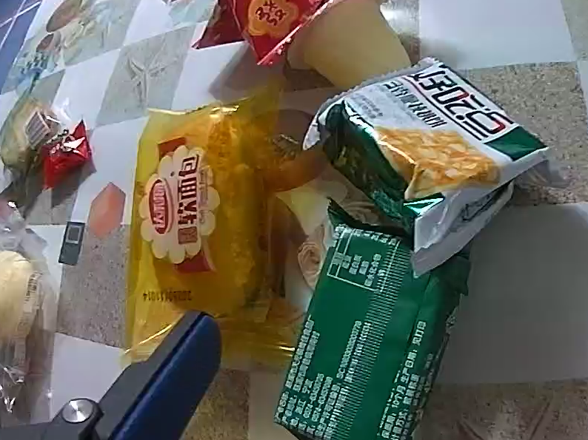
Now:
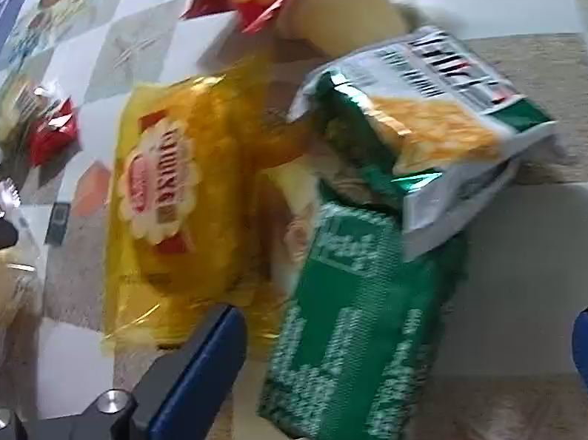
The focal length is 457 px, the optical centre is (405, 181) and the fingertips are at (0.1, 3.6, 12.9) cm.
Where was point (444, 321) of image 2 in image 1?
[448, 333]
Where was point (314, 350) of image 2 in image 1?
[327, 360]
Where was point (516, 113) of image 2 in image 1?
[512, 141]
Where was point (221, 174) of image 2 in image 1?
[237, 197]
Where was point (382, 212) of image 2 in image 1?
[390, 233]
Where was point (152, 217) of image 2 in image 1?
[174, 238]
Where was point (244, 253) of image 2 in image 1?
[260, 271]
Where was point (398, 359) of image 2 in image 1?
[407, 367]
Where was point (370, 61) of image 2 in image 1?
[378, 94]
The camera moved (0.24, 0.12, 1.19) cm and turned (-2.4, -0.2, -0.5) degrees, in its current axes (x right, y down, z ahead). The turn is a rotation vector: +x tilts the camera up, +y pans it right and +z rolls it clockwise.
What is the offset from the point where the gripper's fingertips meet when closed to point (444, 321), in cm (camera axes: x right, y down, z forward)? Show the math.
Same point in image 1: (448, 333)
Lens distortion: small
With the camera's turn undone = (448, 333) rotated by (2.4, 0.2, 0.5) degrees = (448, 312)
Parallax in y = 312 - 321 = -9 px, too small to triangulate
Estimated depth ≈ 14.0 cm
Right of the camera ≈ 1.2 cm
Down from the camera ≈ 4.5 cm
Offset = (right, down, depth) - fingertips = (1.2, 4.5, 14.0) - (0.1, 3.6, 12.9) = (1.1, 0.9, 1.1) cm
Is that point where the fingertips would close? maybe
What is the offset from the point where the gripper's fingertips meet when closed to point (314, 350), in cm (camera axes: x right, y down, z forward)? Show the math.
Same point in image 1: (327, 360)
Lens distortion: too large to triangulate
Estimated depth ≈ 11.9 cm
Right of the camera ≈ -2.5 cm
Down from the camera ≈ 4.7 cm
Offset = (right, down, depth) - fingertips = (-2.5, 4.7, 11.9) - (0.1, 3.6, 12.9) = (-2.6, 1.1, -1.0) cm
Is that point where the fingertips would close? maybe
